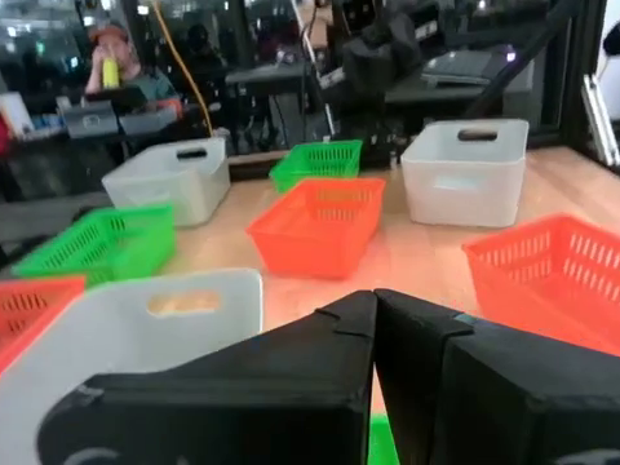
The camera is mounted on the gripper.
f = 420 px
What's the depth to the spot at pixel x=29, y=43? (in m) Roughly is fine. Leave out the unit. 2.58
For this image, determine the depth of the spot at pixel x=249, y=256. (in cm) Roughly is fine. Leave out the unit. 51
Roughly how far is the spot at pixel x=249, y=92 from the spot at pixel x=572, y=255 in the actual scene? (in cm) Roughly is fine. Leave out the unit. 95
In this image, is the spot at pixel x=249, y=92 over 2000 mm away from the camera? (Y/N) N
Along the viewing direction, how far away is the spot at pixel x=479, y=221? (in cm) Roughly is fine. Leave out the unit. 47
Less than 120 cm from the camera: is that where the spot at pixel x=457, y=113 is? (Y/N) Y
